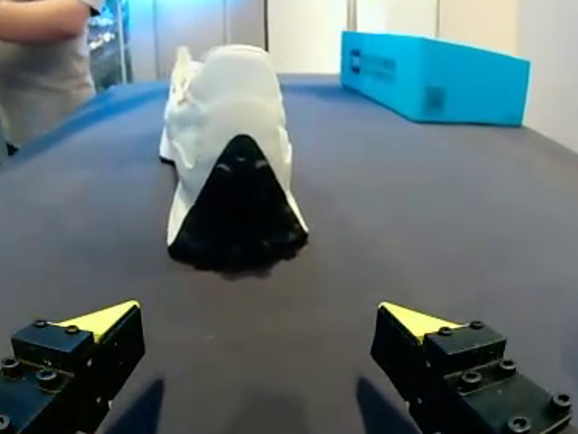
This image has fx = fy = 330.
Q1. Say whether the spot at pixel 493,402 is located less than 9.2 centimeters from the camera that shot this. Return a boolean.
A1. True

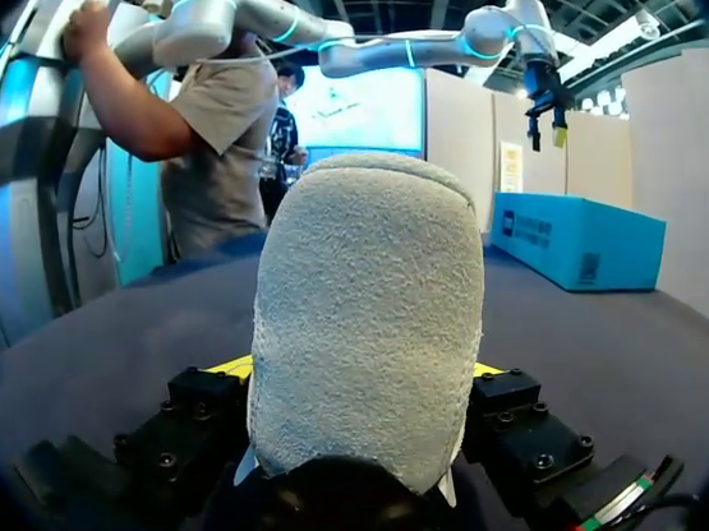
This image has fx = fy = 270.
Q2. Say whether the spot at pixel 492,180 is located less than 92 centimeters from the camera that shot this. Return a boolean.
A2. False

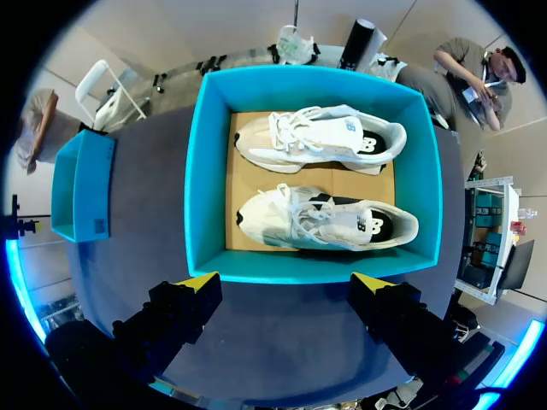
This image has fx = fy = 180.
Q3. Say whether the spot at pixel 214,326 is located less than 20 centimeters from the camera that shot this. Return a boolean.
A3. False

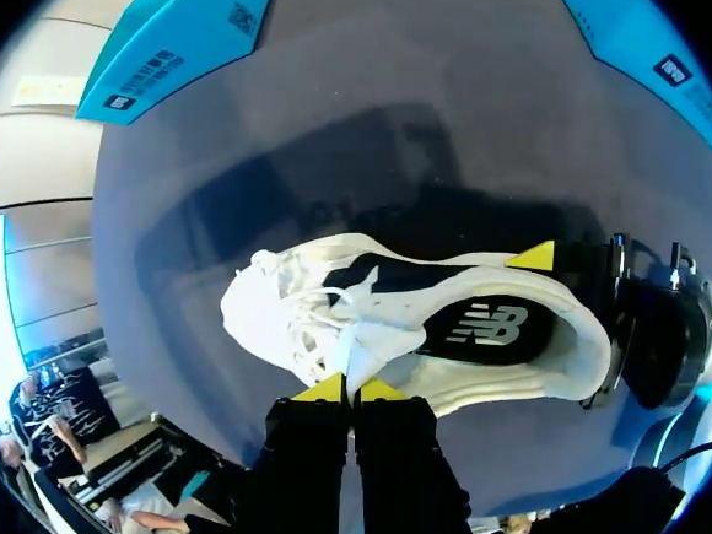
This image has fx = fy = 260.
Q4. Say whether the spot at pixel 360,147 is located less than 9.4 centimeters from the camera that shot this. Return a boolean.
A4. False

